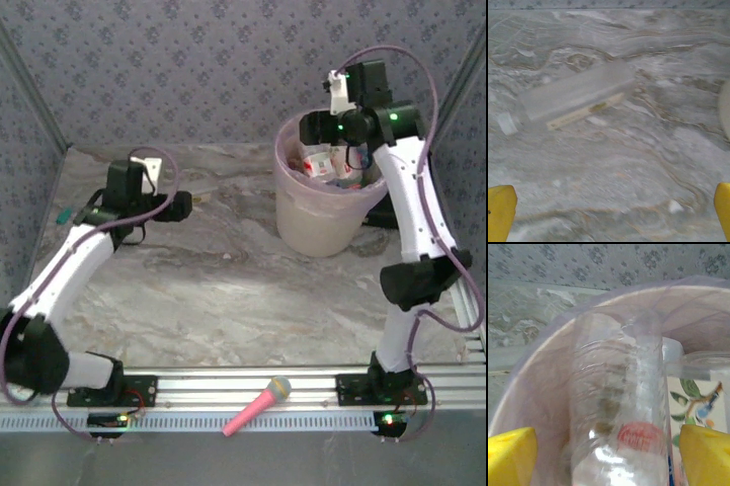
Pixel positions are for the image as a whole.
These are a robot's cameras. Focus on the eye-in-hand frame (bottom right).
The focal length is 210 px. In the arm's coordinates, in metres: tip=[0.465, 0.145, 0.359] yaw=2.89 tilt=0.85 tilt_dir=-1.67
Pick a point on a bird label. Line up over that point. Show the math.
Bird label: at (703, 399)
Spot straight below the gripper: (640, 442)
Offset right in the picture ≈ 0.052 m
Offset up in the picture ≈ 0.020 m
Picture right, in the arm's axes = (cos(yaw), sin(yaw)) = (cos(2.89), sin(2.89)) = (-0.969, 0.249)
Picture up, in the arm's axes = (-sin(yaw), cos(yaw)) = (-0.249, -0.969)
Move = offset right × picture right + offset up × picture up = 0.052 × (-0.969, 0.249) + 0.020 × (-0.249, -0.969) = (-0.055, -0.006) m
New position = tip + move = (0.465, 0.145) + (-0.055, -0.006) = (0.410, 0.139) m
Length of the move = √((-0.055)² + (-0.006)²) = 0.055 m
Lined up already (within 0.02 m)? 0.055 ≥ 0.02, so no
